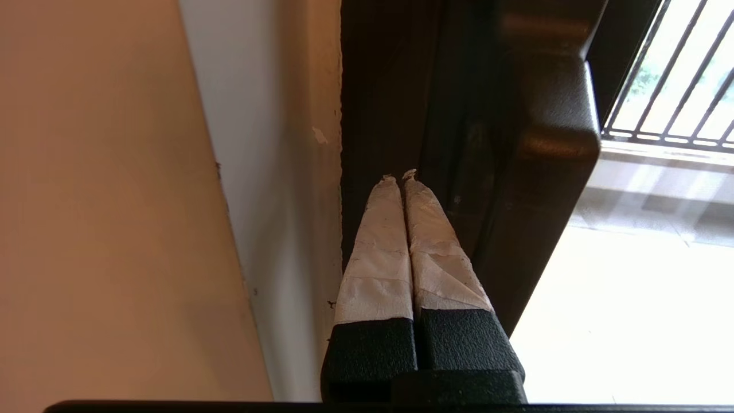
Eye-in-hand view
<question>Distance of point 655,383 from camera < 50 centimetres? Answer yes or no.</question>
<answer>No</answer>
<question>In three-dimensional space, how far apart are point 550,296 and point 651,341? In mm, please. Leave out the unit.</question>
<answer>329</answer>
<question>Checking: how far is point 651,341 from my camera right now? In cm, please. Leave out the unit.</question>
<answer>123.0</answer>
